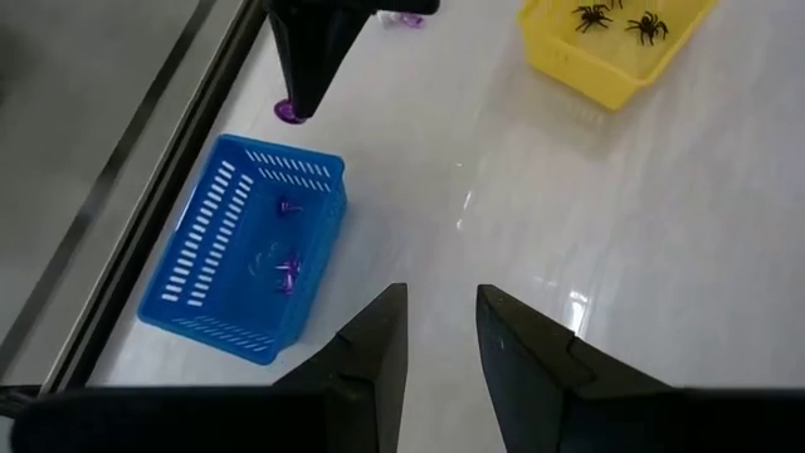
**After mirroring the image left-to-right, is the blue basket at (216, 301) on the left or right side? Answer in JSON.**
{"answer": "right"}

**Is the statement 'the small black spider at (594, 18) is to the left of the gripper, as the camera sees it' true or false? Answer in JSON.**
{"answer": "false"}

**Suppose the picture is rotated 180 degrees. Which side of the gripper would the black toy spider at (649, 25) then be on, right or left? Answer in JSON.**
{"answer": "left"}

